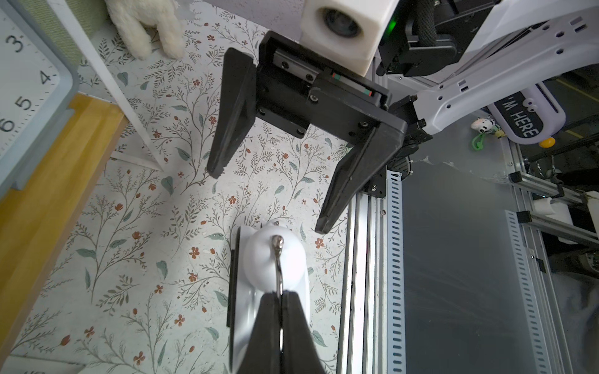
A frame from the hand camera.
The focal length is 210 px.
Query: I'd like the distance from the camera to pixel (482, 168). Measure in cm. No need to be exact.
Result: 60 centimeters.
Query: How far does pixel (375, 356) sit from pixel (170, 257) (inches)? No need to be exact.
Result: 15 inches.
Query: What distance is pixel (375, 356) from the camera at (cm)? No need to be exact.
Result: 37 centimeters.
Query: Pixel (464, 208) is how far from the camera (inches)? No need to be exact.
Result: 21 inches.
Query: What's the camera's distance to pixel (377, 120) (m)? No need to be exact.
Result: 0.14 meters.
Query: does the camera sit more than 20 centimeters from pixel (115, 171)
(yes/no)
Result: Yes.
